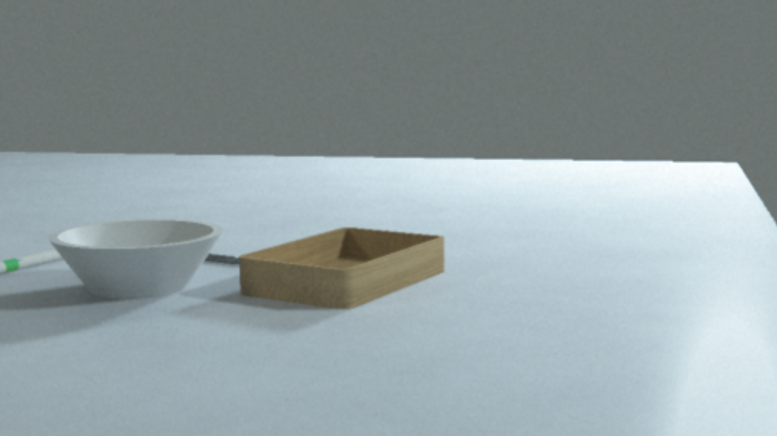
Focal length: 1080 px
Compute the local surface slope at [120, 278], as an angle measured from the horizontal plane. About 55°
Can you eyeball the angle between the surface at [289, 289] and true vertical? About 0°
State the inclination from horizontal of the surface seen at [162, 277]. About 55°
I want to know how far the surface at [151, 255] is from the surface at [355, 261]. About 13.7 cm
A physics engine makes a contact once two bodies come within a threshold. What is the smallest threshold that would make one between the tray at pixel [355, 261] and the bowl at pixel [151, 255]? About 1.6 cm
